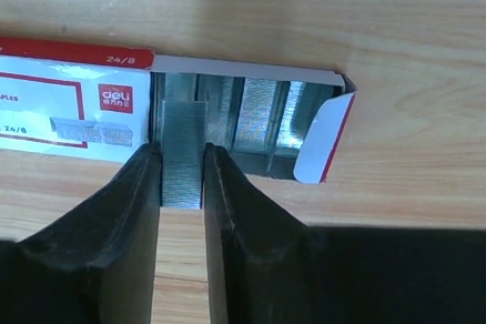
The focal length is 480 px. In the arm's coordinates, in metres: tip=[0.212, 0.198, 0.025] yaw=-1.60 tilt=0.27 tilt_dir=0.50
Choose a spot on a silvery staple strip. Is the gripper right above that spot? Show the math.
Silvery staple strip: at (182, 127)
Spot straight below the gripper: (168, 127)
Offset right in the image ≈ 0.007 m
Offset up in the image ≈ 0.014 m
Image right, in the arm's axes = (cos(yaw), sin(yaw)) = (cos(-1.60), sin(-1.60)) = (-0.029, -1.000)
Image up, in the arm's axes = (-sin(yaw), cos(yaw)) = (1.000, -0.029)
Move = offset right * image right + offset up * image up = 0.007 * (-0.029, -1.000) + 0.014 * (1.000, -0.029) = (0.014, -0.007) m
Target = tip + move = (0.212, 0.198) + (0.014, -0.007) = (0.226, 0.191) m
Distance to move = sqrt(0.014^2 + (-0.007)^2) = 0.016 m
Lined up (within 0.02 m)? 0.016 < 0.02, so yes
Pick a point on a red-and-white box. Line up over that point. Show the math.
Red-and-white box: at (14, 102)
Spot straight below the gripper: (168, 127)
Offset right in the image ≈ -0.046 m
Offset up in the image ≈ 0.017 m
Image right, in the arm's axes = (cos(yaw), sin(yaw)) = (cos(-1.60), sin(-1.60)) = (-0.029, -1.000)
Image up, in the arm's axes = (-sin(yaw), cos(yaw)) = (1.000, -0.029)
Move = offset right * image right + offset up * image up = -0.046 * (-0.029, -1.000) + 0.017 * (1.000, -0.029) = (0.018, 0.046) m
Target = tip + move = (0.212, 0.198) + (0.018, 0.046) = (0.230, 0.244) m
Distance to move = sqrt(0.018^2 + 0.046^2) = 0.049 m
Lined up before moving (within 0.02 m)? 0.049 >= 0.02, so no
